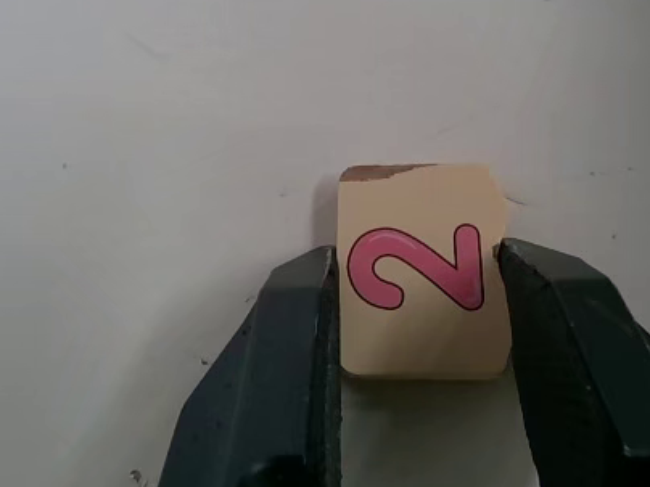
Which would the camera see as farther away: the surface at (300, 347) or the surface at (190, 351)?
The surface at (190, 351).

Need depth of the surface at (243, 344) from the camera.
Approx. 0.073 m.

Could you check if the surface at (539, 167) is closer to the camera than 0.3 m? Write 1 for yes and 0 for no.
1

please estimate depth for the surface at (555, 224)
Approx. 0.112 m.

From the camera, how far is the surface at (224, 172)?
Approx. 0.120 m.

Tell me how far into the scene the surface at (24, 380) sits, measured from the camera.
Approx. 0.106 m.

